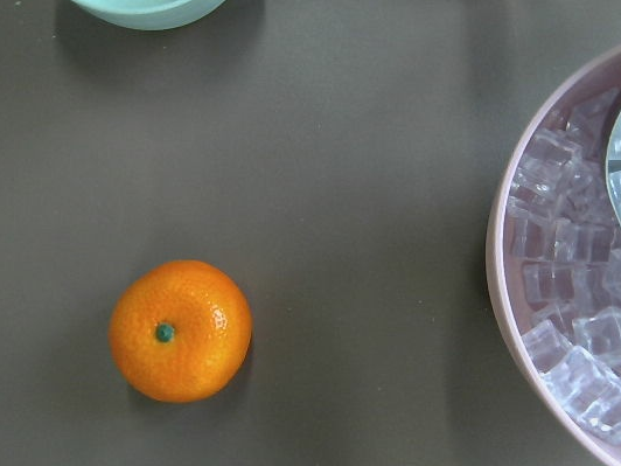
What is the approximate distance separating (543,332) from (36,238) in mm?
287

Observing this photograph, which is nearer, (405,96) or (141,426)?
(141,426)

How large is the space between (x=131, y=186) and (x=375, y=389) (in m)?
0.187

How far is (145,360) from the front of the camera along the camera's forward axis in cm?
25.6

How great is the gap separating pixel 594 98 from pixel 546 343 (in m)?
0.116

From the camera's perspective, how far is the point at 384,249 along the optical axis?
31.6cm

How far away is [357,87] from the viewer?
0.331 m

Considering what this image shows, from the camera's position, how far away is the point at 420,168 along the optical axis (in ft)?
1.058

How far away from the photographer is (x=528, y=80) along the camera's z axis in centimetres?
32.9

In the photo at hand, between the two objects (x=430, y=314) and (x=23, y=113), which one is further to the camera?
(x=23, y=113)

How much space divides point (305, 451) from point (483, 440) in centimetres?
9.8

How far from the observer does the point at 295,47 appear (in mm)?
336

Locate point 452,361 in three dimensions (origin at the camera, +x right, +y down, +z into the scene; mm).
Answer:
(79, 72, 306)

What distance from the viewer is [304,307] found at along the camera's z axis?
313 mm

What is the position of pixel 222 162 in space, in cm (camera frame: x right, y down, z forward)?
(-5.4, -4.3, 32.6)

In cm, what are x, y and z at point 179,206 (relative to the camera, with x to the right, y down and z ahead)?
(-7.9, -1.6, 32.3)

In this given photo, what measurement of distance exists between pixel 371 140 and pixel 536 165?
0.331ft

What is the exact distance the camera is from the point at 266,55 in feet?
1.101

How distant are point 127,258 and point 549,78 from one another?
27.6cm

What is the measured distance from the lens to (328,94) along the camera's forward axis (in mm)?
331

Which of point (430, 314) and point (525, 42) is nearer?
point (430, 314)
